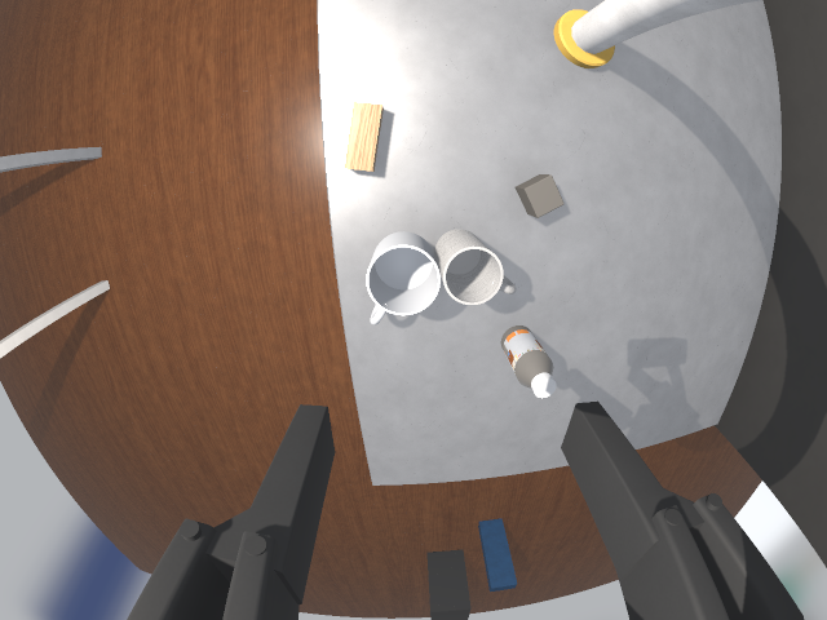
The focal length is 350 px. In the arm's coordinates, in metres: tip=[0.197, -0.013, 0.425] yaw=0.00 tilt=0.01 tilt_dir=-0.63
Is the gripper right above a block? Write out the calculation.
Block: at (363, 136)
Spot straight below the gripper: (416, 228)
Error right in the picture ≈ -0.067 m
Error up in the picture ≈ 0.119 m
Picture right, in the arm's axes = (cos(yaw), sin(yaw)) = (cos(0.00), sin(0.00)) = (1.000, 0.000)
Picture up, in the arm's axes = (-sin(yaw), cos(yaw)) = (0.000, 1.000)
Move = error right · picture right + error up · picture up = -0.067 · (1.000, 0.000) + 0.119 · (0.000, 1.000) = (-0.067, 0.119) m
New position = tip + move = (0.197, -0.013) + (-0.067, 0.119) = (0.130, 0.106) m
Length of the move = √((-0.067)² + 0.119²) = 0.137 m
Lined up (within 0.02 m)? 0.137 ≥ 0.02, so no
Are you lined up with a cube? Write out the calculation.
Cube: at (539, 195)
Spot straight below the gripper: (416, 228)
Error right in the picture ≈ 0.149 m
Error up in the picture ≈ 0.055 m
Picture right, in the arm's axes = (cos(yaw), sin(yaw)) = (cos(0.00), sin(0.00)) = (1.000, 0.000)
Picture up, in the arm's axes = (-sin(yaw), cos(yaw)) = (0.000, 1.000)
Move = error right · picture right + error up · picture up = 0.149 · (1.000, 0.000) + 0.055 · (0.000, 1.000) = (0.149, 0.055) m
New position = tip + move = (0.197, -0.013) + (0.149, 0.055) = (0.346, 0.042) m
Length of the move = √(0.149² + 0.055²) = 0.159 m
Lined up (within 0.02 m)? 0.159 ≥ 0.02, so no
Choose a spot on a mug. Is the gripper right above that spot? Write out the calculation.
Mug: at (402, 275)
Spot straight below the gripper: (416, 228)
Error right in the picture ≈ -0.019 m
Error up in the picture ≈ -0.065 m
Picture right, in the arm's axes = (cos(yaw), sin(yaw)) = (cos(0.00), sin(0.00)) = (1.000, 0.000)
Picture up, in the arm's axes = (-sin(yaw), cos(yaw)) = (0.000, 1.000)
Move = error right · picture right + error up · picture up = -0.019 · (1.000, 0.000) + (-0.065) · (0.000, 1.000) = (-0.019, -0.065) m
New position = tip + move = (0.197, -0.013) + (-0.019, -0.065) = (0.178, -0.078) m
Length of the move = √((-0.019)² + (-0.065)²) = 0.068 m
Lined up (within 0.02 m)? 0.068 ≥ 0.02, so no
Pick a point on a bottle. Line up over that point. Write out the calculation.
Bottle: at (529, 361)
Spot straight below the gripper: (416, 228)
Error right in the picture ≈ 0.144 m
Error up in the picture ≈ -0.147 m
Picture right, in the arm's axes = (cos(yaw), sin(yaw)) = (cos(0.00), sin(0.00)) = (1.000, 0.000)
Picture up, in the arm's axes = (-sin(yaw), cos(yaw)) = (0.000, 1.000)
Move = error right · picture right + error up · picture up = 0.144 · (1.000, 0.000) + (-0.147) · (0.000, 1.000) = (0.144, -0.147) m
New position = tip + move = (0.197, -0.013) + (0.144, -0.147) = (0.341, -0.160) m
Length of the move = √(0.144² + (-0.147)²) = 0.206 m
Lined up to begin with (within 0.02 m)? 0.206 ≥ 0.02, so no
